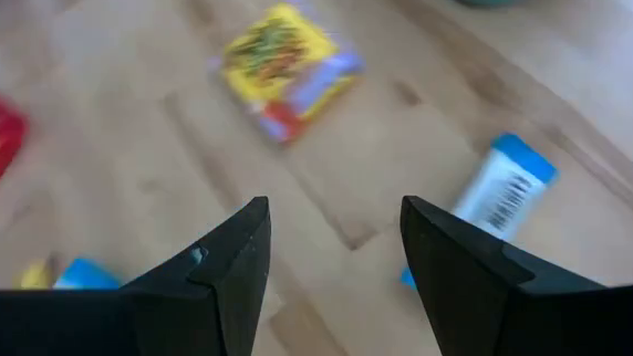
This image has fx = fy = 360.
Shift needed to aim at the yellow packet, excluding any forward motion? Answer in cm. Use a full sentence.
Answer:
To center the yellow packet on the tool axis, the gripper moves 2.6 cm to the left and 3.1 cm up.
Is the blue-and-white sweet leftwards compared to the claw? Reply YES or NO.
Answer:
NO
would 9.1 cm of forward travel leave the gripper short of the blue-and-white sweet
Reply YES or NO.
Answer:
NO
